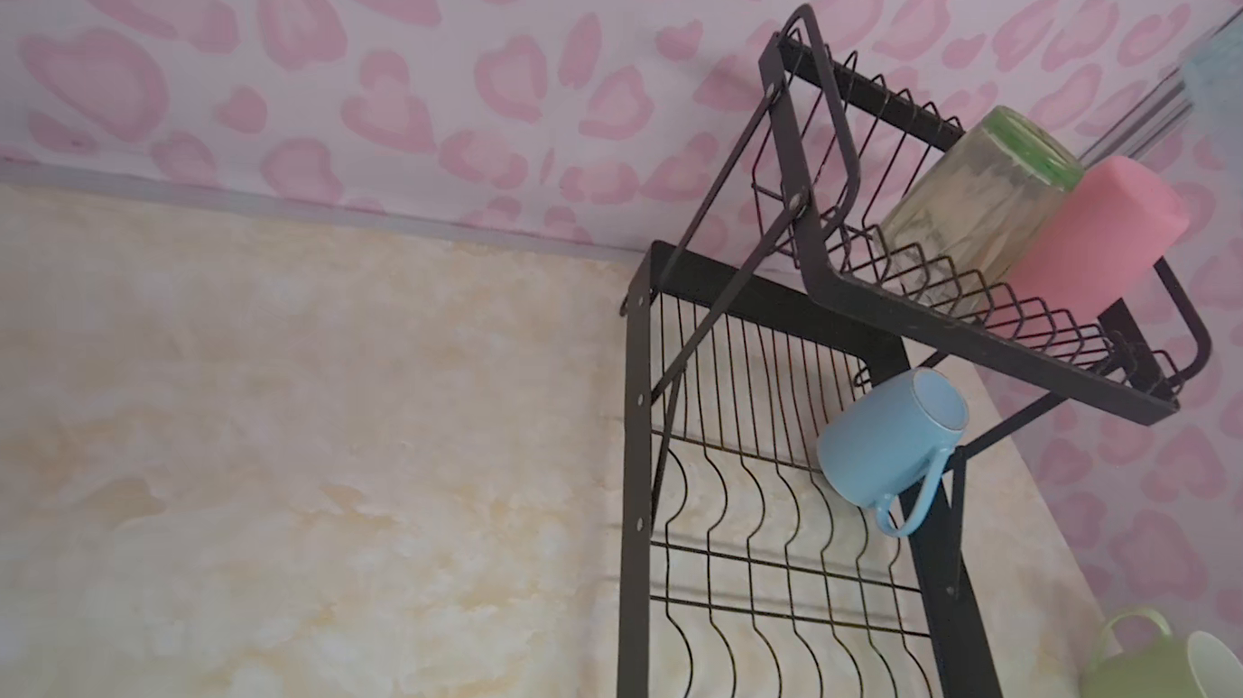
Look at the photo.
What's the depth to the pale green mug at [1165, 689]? 50.4 centimeters
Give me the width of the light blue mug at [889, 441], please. 11.9 centimeters
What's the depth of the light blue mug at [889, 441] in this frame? 48.4 centimeters
